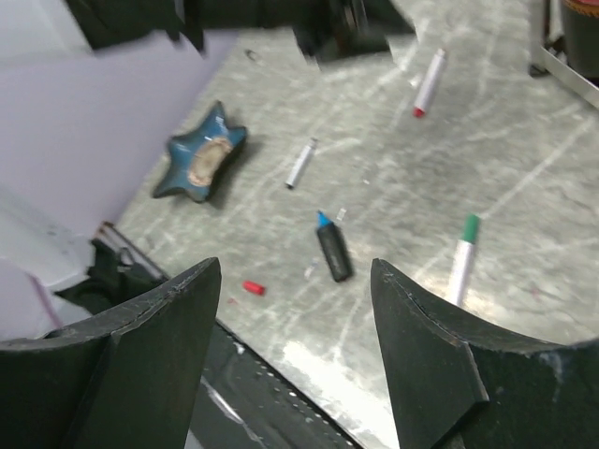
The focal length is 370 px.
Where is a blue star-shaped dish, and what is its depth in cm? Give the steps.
Pixel: (200, 153)
Endpoints: (173, 194), (225, 114)
Size in the image = √((225 - 173)² + (194 - 114)²) = 95 px
Physical size ≈ 17.1 cm
Distance from the camera = focal length × physical size / size in the image = 370 × 17.1 / 95 = 66.6 cm
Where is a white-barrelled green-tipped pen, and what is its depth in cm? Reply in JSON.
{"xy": [466, 245], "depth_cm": 37.1}
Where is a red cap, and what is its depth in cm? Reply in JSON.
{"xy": [253, 287], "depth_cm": 48.9}
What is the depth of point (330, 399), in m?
0.380
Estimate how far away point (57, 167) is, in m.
0.695
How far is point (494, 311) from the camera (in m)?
0.335
